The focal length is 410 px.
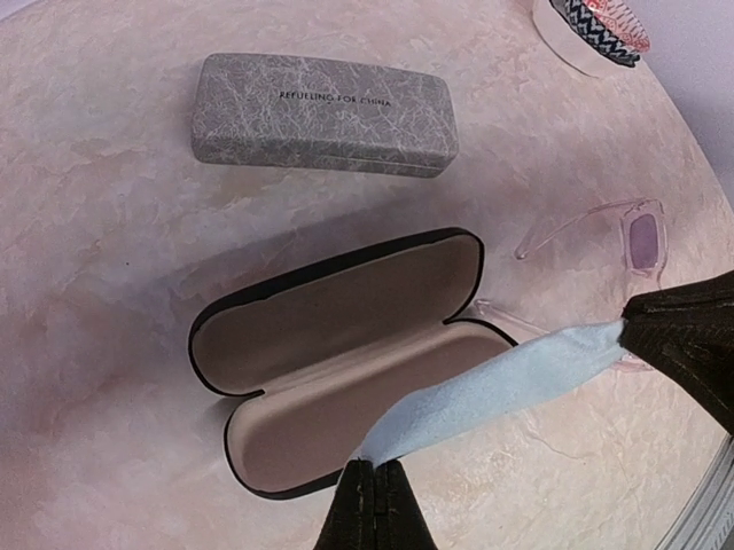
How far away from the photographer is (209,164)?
228mm

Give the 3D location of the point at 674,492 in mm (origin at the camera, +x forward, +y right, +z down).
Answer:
(264, 287, 203)

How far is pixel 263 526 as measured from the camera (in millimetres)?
185

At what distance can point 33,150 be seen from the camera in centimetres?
19.6

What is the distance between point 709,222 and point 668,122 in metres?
0.143

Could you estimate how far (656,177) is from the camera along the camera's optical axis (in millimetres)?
356

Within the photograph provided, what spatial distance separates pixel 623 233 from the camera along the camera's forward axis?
0.313m

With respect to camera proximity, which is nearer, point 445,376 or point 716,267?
point 445,376

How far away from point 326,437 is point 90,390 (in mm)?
132

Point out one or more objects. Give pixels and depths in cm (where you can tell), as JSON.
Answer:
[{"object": "open black oval case", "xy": [344, 344], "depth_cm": 21.1}, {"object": "clear pinkish sunglasses", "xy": [642, 241]}, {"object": "pale blue cloth", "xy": [516, 372], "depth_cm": 11.0}, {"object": "closed grey rectangular case", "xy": [325, 112], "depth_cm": 21.8}]

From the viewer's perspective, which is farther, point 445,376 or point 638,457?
point 638,457

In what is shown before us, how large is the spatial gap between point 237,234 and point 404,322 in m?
0.106

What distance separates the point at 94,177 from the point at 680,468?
1.734ft

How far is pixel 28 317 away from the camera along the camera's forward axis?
17.5 centimetres

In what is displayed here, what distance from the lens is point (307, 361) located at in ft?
0.673

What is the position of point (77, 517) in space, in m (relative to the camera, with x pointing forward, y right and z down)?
(0.155, -0.162, 0.135)

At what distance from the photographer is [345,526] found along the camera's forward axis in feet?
0.212

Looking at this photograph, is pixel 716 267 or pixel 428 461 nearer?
pixel 428 461
